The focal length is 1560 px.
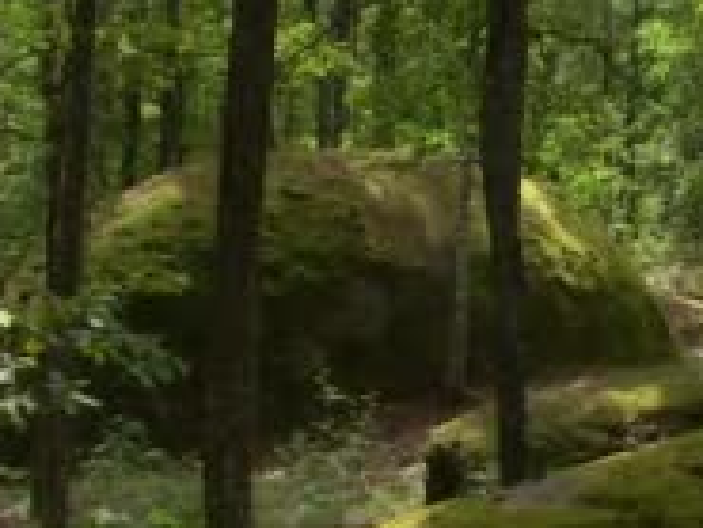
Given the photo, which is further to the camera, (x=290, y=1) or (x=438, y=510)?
(x=290, y=1)

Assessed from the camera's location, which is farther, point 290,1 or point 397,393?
point 290,1

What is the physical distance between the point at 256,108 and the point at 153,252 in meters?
11.8

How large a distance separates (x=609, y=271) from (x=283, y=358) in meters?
4.08

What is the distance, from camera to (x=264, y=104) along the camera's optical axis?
4439 mm

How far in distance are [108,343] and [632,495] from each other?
320 centimetres

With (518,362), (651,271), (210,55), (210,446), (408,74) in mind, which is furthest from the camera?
(651,271)

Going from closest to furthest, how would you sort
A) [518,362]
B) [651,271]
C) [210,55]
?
[518,362], [210,55], [651,271]

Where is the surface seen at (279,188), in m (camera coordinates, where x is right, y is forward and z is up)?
(-0.76, 17.38, 0.81)

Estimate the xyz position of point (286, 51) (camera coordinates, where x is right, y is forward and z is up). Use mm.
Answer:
(-559, 14610, 1925)

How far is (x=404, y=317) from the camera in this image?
17.3 meters

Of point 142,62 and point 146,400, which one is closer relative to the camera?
point 142,62

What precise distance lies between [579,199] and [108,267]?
37.3 ft

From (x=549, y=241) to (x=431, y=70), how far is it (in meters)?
5.63

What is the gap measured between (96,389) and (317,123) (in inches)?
531

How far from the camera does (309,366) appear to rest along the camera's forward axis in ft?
55.1

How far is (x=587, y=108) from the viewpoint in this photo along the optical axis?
1747 centimetres

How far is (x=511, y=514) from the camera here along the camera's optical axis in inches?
324

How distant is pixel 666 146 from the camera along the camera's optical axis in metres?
24.9

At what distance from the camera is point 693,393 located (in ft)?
42.4

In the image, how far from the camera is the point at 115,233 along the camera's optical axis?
16.4 m

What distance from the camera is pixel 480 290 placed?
57.8ft

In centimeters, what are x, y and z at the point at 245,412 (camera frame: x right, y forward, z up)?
(-31, 459, -44)
